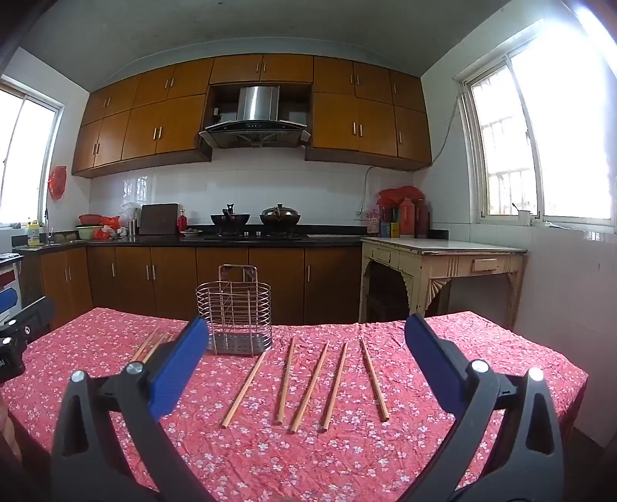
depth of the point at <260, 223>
Depth: 207cm.
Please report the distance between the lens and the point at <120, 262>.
Maybe 141cm.
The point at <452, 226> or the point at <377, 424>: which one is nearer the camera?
The point at <377, 424> is closest.
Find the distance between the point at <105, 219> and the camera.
Approximately 170cm.
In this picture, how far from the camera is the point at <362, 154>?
It's roughly 180cm from the lens.
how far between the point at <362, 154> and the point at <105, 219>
The distance is about 250cm.
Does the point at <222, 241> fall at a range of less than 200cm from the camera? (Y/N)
Y
